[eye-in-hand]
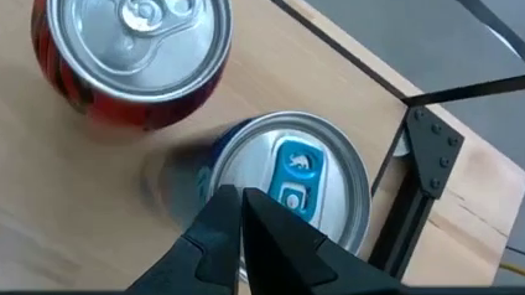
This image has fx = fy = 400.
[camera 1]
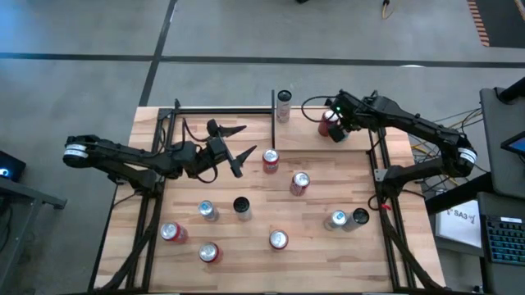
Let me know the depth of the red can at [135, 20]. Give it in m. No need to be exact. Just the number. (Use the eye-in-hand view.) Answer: 0.11
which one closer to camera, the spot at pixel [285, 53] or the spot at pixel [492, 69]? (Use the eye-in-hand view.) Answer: spot at pixel [285, 53]
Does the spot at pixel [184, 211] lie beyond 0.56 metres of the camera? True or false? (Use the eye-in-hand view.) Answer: False
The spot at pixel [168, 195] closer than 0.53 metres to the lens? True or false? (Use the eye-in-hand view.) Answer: True
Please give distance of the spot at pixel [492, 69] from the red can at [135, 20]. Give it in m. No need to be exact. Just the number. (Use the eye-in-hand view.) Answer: 1.78
